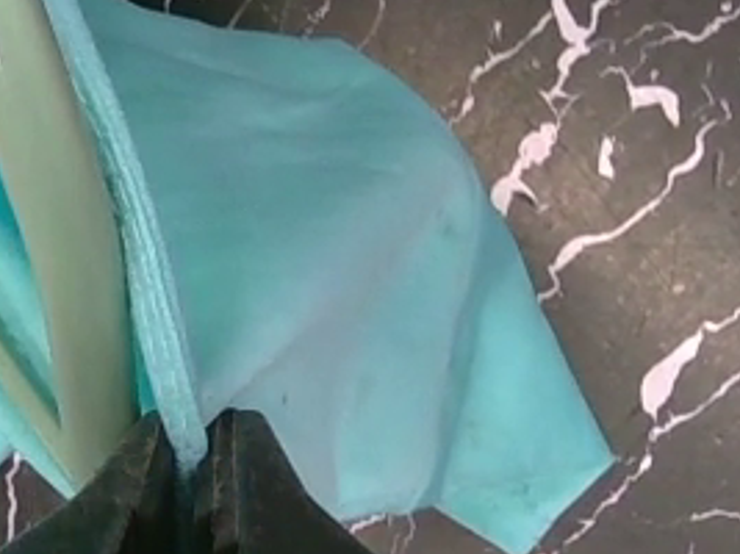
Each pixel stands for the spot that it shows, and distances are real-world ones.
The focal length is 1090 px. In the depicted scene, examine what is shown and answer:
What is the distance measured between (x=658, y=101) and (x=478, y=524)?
13.1cm

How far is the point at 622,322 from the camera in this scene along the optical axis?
1.052ft

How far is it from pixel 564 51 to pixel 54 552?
0.26 meters

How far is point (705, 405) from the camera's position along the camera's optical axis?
32.0 cm

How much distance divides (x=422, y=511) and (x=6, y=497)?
134mm

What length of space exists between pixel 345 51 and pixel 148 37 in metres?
0.06

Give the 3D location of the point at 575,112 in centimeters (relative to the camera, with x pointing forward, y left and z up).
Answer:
(31.9, -5.7, 4.7)

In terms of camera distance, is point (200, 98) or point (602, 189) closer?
point (200, 98)

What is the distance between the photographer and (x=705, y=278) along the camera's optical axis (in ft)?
1.04

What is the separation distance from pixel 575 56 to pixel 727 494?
132 mm

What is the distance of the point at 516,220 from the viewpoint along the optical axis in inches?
12.67

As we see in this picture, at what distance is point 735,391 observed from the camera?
1.047 ft

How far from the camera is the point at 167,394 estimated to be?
5.35 inches

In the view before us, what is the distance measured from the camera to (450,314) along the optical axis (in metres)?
0.29

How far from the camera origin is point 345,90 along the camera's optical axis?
12.27 inches

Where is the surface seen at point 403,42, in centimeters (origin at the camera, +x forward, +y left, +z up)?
(32.2, -0.9, 6.8)

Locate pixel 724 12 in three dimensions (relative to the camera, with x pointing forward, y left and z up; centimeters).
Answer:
(31.4, -9.7, 7.3)

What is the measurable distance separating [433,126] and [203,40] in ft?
0.24

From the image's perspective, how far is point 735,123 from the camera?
1.034 ft
